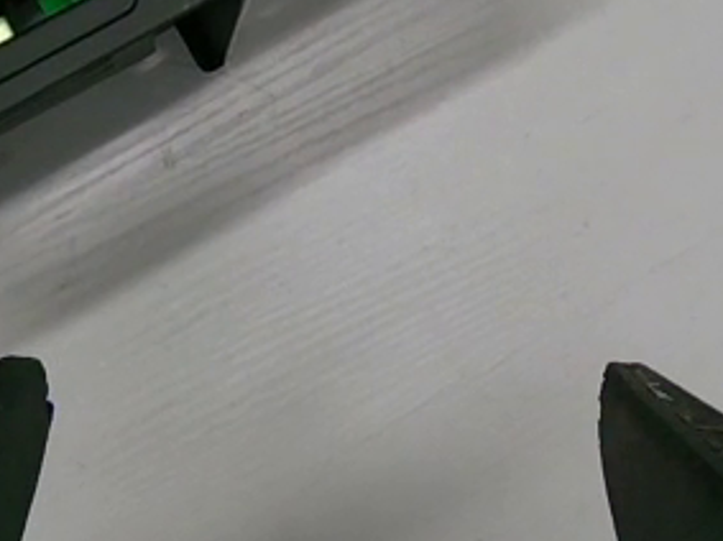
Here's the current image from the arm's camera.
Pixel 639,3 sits thirty-three centimetres from the camera.
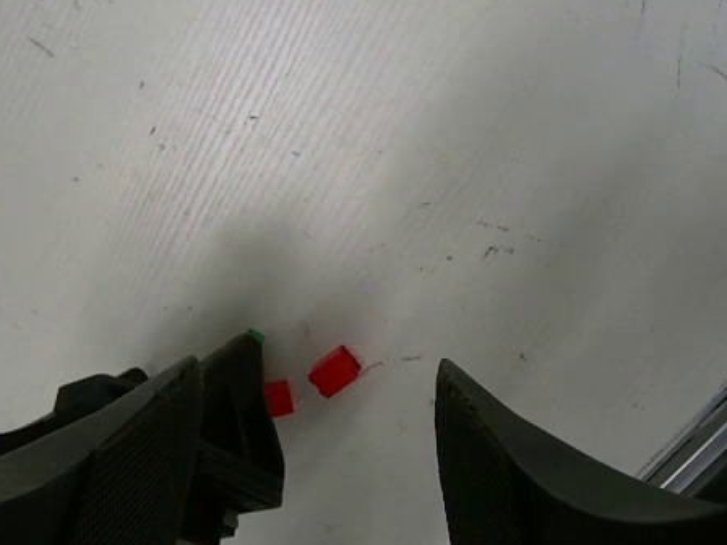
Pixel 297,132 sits thirty centimetres from the camera.
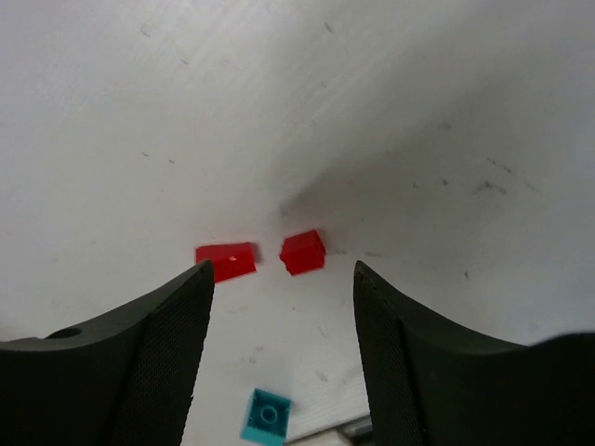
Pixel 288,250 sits twenty centimetres from the camera.
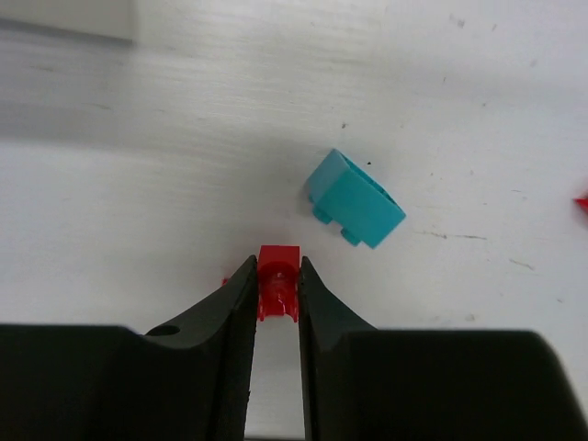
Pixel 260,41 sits fourteen centimetres from the camera.
